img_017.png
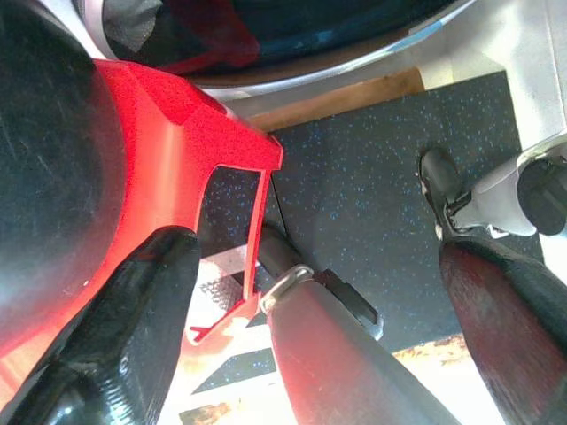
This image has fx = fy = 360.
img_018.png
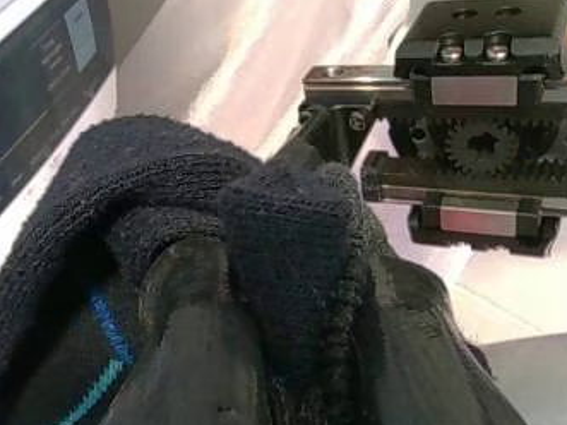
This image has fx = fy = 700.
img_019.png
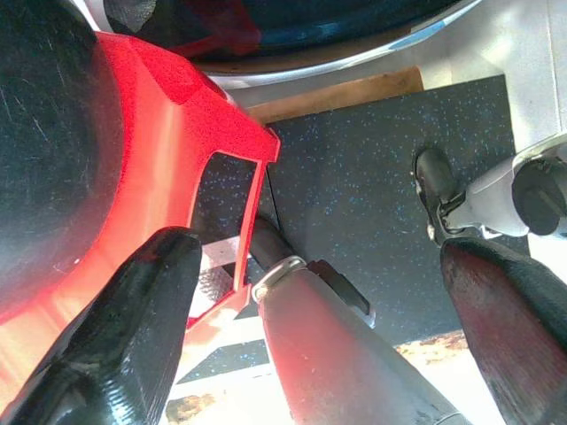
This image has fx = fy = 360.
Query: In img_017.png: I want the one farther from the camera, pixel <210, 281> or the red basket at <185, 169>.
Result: pixel <210, 281>
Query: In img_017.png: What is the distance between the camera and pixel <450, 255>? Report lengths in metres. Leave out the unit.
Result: 0.097
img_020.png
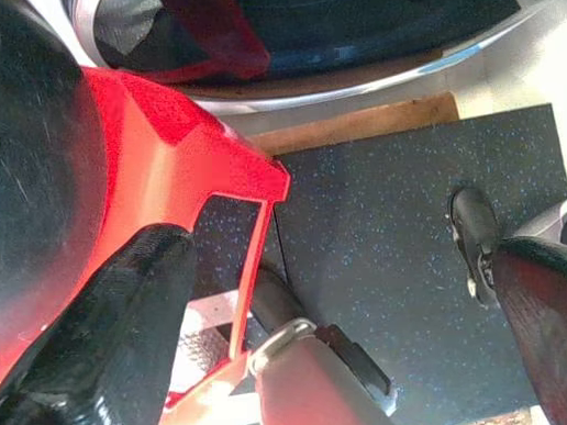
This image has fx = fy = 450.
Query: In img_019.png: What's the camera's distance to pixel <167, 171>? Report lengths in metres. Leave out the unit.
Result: 0.253
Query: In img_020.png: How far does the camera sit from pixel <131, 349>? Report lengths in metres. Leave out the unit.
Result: 0.066
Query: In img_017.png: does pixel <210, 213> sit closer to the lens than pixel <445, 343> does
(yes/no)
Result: Yes.
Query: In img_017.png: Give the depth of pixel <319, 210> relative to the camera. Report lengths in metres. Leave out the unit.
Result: 0.674
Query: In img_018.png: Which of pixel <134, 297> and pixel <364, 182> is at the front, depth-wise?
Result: pixel <134, 297>
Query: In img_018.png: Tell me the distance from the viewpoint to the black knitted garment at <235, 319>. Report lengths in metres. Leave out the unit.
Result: 0.071
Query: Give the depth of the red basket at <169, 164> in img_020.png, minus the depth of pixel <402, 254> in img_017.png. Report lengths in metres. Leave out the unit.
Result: -0.433
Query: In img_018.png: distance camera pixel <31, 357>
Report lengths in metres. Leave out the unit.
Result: 0.106
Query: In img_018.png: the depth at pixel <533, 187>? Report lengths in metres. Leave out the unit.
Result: 0.161
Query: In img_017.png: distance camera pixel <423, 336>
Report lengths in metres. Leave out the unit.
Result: 0.714
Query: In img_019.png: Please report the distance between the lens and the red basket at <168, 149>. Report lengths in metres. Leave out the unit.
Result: 0.246
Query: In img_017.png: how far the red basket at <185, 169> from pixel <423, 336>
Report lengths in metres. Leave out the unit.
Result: 0.640
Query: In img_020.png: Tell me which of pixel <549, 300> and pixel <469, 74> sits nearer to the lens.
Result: pixel <549, 300>
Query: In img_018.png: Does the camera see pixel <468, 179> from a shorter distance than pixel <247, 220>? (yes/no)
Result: No.
